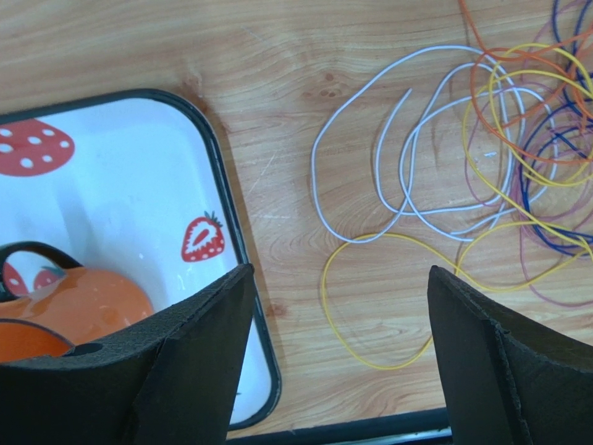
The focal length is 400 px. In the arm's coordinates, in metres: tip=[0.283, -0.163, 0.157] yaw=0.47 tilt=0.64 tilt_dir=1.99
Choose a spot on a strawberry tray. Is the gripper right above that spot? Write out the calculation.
Strawberry tray: at (88, 175)
Going straight down, the gripper lands at: (334, 205)
Gap right in the image ~ -0.173 m
Gap up in the image ~ 0.022 m
Image right, in the arm's axes = (cos(yaw), sin(yaw)) = (cos(0.47), sin(0.47)) = (0.892, 0.453)
Image up, in the arm's axes = (-sin(yaw), cos(yaw)) = (-0.453, 0.892)
Move = gap right * image right + gap up * image up = -0.173 * (0.892, 0.453) + 0.022 * (-0.453, 0.892) = (-0.164, -0.059) m
New position = tip + move = (0.283, -0.163) + (-0.164, -0.059) = (0.119, -0.222) m
Distance to move = sqrt((-0.164)**2 + (-0.059)**2) = 0.174 m
Lined up (within 0.02 m)? 0.174 >= 0.02, so no
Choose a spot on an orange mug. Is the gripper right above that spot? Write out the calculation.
Orange mug: at (44, 322)
Going straight down, the gripper lands at: (334, 205)
Gap right in the image ~ -0.162 m
Gap up in the image ~ -0.051 m
Image right, in the arm's axes = (cos(yaw), sin(yaw)) = (cos(0.47), sin(0.47)) = (0.892, 0.453)
Image up, in the arm's axes = (-sin(yaw), cos(yaw)) = (-0.453, 0.892)
Move = gap right * image right + gap up * image up = -0.162 * (0.892, 0.453) + (-0.051) * (-0.453, 0.892) = (-0.121, -0.119) m
New position = tip + move = (0.283, -0.163) + (-0.121, -0.119) = (0.162, -0.282) m
Distance to move = sqrt((-0.121)**2 + (-0.119)**2) = 0.170 m
Lined up (within 0.02 m)? 0.170 >= 0.02, so no
